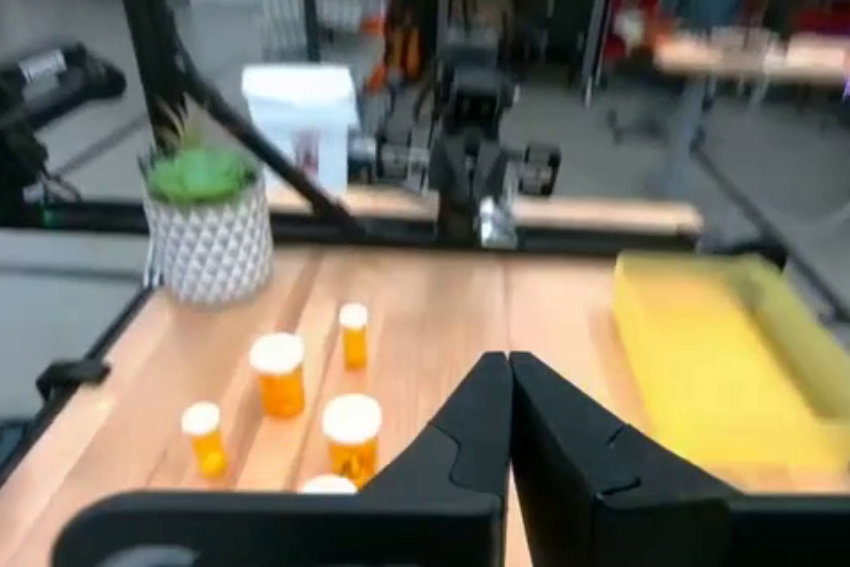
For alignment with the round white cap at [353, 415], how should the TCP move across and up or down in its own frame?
Move 8.5cm to the left and 20.3cm down.
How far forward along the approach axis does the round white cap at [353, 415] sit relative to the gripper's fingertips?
Still 28.3cm.
